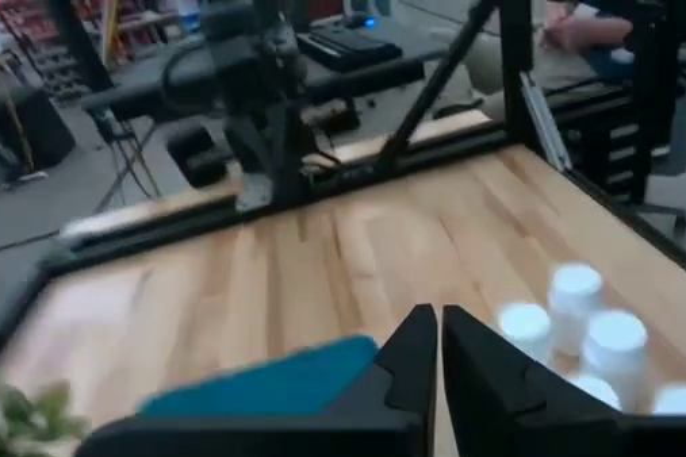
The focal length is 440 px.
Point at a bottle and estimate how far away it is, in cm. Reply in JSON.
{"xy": [616, 340], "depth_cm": 31.6}
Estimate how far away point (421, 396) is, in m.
0.06
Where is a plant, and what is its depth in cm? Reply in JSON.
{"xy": [14, 425], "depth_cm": 29.1}
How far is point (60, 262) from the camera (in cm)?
73.0
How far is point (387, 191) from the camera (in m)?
0.78
